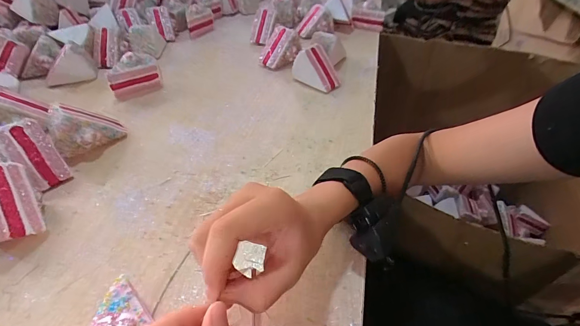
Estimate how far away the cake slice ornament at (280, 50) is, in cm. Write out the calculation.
Edge pixels: (293, 29), (270, 69)
True span ~ 9.7 cm
Span in pixels = sqrt((293 - 270)**2 + (69 - 29)**2) = 46 px
Focal length ~ 310 px
Depth = focal length * true span / span in pixels = 310 * 9.7 / 46 = 65.4 cm
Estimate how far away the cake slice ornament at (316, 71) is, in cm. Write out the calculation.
Edge pixels: (303, 48), (328, 92)
True span ~ 9.4 cm
Span in pixels = sqrt((328 - 303)**2 + (92 - 48)**2) = 51 px
Depth = focal length * true span / span in pixels = 310 * 9.4 / 51 = 57.1 cm
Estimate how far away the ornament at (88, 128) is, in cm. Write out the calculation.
Edge pixels: (48, 131), (127, 131)
True span ~ 11.1 cm
Span in pixels = 127 - 48 = 79 px
Depth = focal length * true span / span in pixels = 310 * 11.1 / 79 = 43.6 cm
